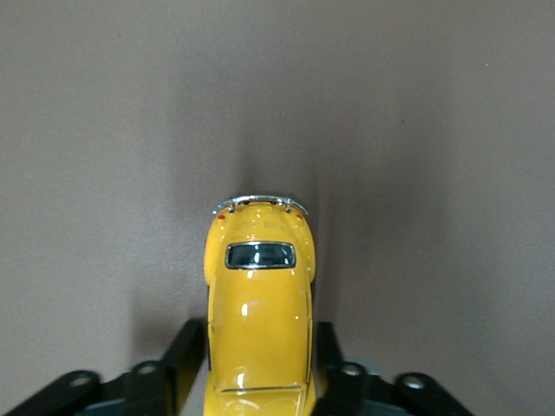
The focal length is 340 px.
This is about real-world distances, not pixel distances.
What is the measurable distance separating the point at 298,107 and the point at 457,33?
0.09 meters

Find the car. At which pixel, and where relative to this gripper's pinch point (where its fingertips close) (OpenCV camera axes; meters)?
(258,295), offset (0.002, -0.031, -0.040)

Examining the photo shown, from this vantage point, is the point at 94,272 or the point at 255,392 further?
the point at 94,272

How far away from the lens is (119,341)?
155 millimetres

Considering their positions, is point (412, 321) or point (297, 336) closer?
point (297, 336)

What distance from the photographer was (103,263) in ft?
0.51

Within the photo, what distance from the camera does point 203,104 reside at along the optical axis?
0.16 metres

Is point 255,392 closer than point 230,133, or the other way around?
point 255,392

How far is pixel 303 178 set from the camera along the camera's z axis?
0.533 ft

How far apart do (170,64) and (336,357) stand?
14.8 centimetres

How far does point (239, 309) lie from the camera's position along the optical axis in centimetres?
12.4

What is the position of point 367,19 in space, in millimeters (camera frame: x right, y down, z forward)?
(43, -96, 166)

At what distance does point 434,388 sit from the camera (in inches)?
4.07

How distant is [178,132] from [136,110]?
0.02m

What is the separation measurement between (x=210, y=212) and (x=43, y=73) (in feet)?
0.33

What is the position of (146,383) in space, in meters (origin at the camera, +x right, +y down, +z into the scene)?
(-0.043, 0.055, 0.107)

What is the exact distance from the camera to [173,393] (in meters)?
0.12

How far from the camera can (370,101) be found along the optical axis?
16.6cm
